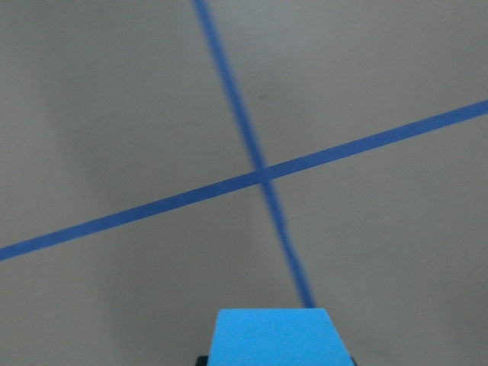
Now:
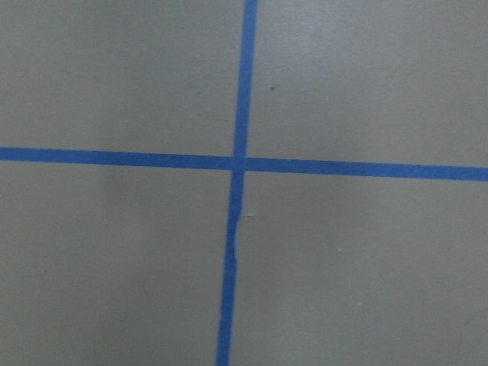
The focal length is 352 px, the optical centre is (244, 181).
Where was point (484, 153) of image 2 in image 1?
[457, 89]
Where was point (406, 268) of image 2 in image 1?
[417, 225]
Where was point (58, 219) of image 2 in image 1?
[85, 294]
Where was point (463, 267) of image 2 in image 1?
[471, 204]
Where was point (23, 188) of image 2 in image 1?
[43, 279]
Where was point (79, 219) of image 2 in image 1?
[104, 288]
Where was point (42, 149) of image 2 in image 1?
[45, 238]
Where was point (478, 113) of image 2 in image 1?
[438, 53]
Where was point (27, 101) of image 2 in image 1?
[14, 200]
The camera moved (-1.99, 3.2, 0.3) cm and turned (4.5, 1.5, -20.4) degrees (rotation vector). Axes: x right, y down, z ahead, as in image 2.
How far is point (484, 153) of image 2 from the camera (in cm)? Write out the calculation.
Match in image 1: (457, 89)
Lens distortion: small
Corrected for the turn = (457, 89) rotated by (-4.5, -1.5, 20.4) degrees = (456, 194)
Disparity in y = 194 - 153 = 41 px
Pixels from centre = 194 - 181 = 13 px
Depth = (focal length · move down - pixels from centre · move ahead) / disparity = (352 · 3.2 - 13 · 0.3) / 41 = (1126.4 - 3.9) / 41 = 1122.5 / 41 = 27.4 cm
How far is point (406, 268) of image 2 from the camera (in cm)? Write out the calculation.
Match in image 1: (417, 225)
Lens distortion: small
Corrected for the turn = (417, 225) rotated by (-4.5, -1.5, 20.4) degrees = (378, 309)
Disparity in y = 309 - 268 = 41 px
Pixels from centre = 309 - 181 = 128 px
Depth = (focal length · move down - pixels from centre · move ahead) / disparity = (352 · 3.2 - 128 · 0.3) / 41 = (1126.4 - 38.4) / 41 = 1088 / 41 = 26.5 cm
